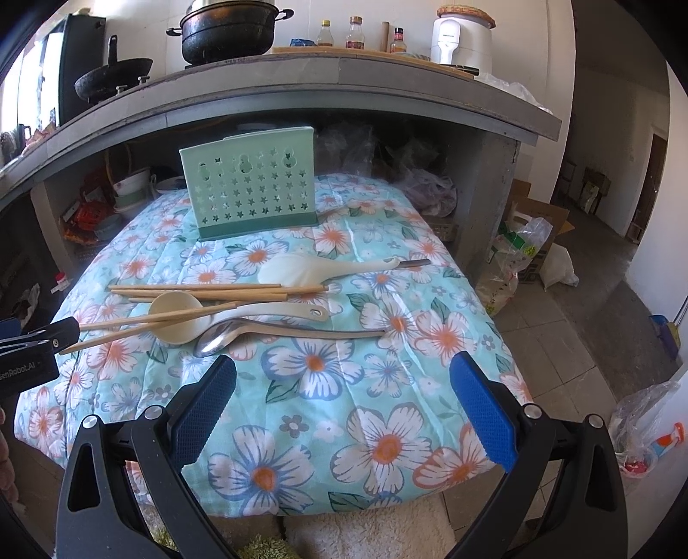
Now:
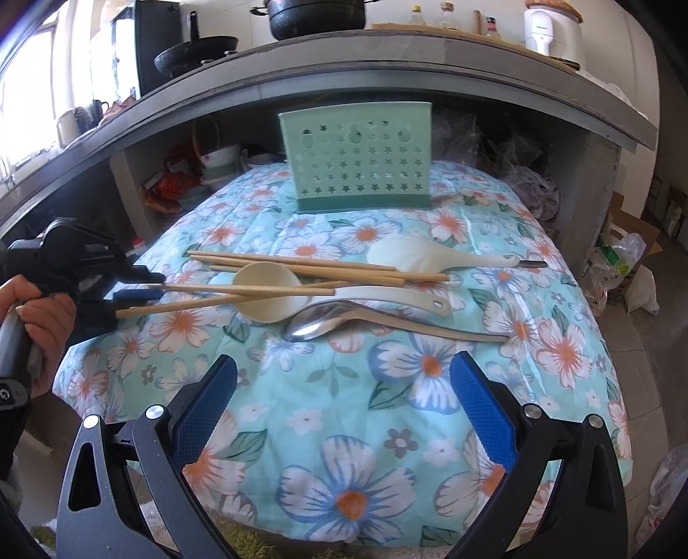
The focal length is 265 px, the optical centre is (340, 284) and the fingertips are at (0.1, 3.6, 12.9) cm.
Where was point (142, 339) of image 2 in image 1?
[82, 371]
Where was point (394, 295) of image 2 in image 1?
[277, 309]
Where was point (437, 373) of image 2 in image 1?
[321, 368]
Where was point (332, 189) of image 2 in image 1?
[228, 216]
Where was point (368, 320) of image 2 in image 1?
[258, 332]
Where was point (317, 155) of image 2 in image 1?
[213, 186]
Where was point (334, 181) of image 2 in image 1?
[229, 209]
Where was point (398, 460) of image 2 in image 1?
[294, 440]
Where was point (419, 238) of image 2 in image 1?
[302, 255]
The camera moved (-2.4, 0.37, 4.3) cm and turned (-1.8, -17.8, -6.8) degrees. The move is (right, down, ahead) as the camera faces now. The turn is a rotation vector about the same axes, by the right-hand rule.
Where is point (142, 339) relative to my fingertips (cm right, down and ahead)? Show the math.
Match in image 1: (82, 371)
Lens distortion: too large to triangulate
Estimated depth ≈ 18.0 cm
Right of the camera ≈ -17.4 cm
Down from the camera ≈ 4.9 cm
From the fingertips = (right, down, depth) - fingertips = (-17.4, 4.9, 18.0) - (0.1, 3.6, 12.9) = (-17.5, 1.3, 5.1) cm
Is that point where the fingertips would close? no
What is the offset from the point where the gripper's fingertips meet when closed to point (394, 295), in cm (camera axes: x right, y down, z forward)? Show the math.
Match in image 1: (277, 309)
Lens distortion: too large to triangulate
Estimated depth ≈ 19.0 cm
Right of the camera = (x - centre x) · depth / focal length = (394 - 340) · 19.0 / 265 = 3.9 cm
Down from the camera = (y - centre y) · depth / focal length = (295 - 284) · 19.0 / 265 = 0.8 cm
From the fingertips = (right, down, depth) - fingertips = (3.9, 0.8, 19.0) - (0.1, 3.6, 12.9) = (3.8, -2.8, 6.1) cm
Is that point where the fingertips would close? no
